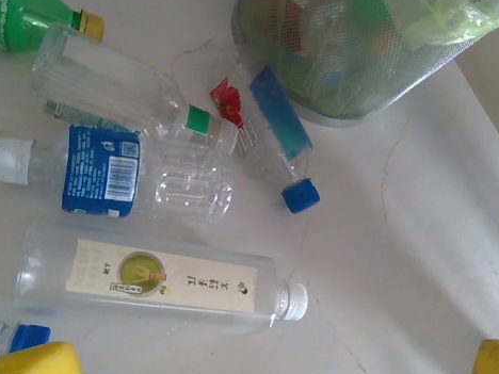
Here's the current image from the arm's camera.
In this image, is the beige label at (121, 272) narrower than 1 cm?
No

How long is the beige label at (121, 272) at its longest point? (in centimeters) Roughly is fine.
12 cm

The cream-labelled bottle at (80, 269): how wide? (in centimeters) Roughly is fine.
5 cm

